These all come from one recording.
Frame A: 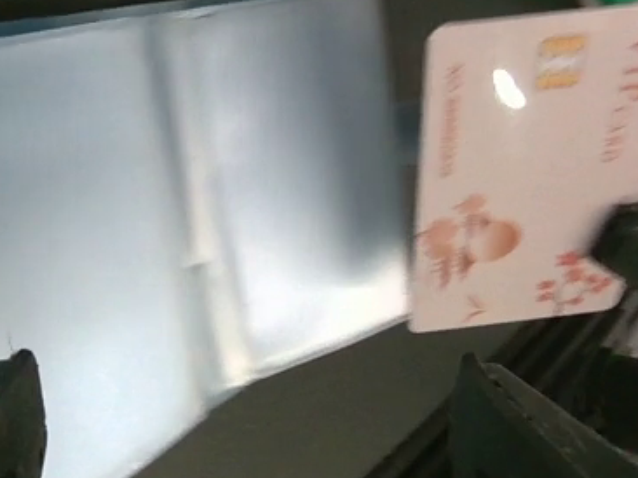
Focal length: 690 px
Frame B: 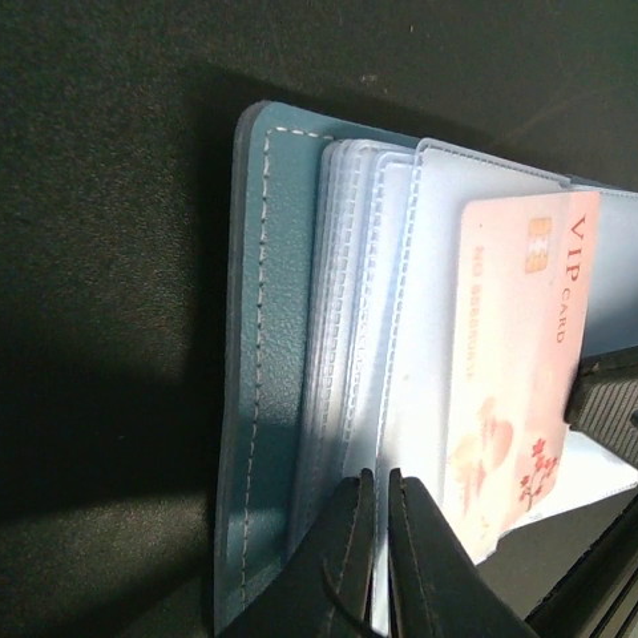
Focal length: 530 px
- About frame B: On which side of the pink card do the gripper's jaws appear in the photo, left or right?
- Left.
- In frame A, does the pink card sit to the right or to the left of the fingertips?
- Right.
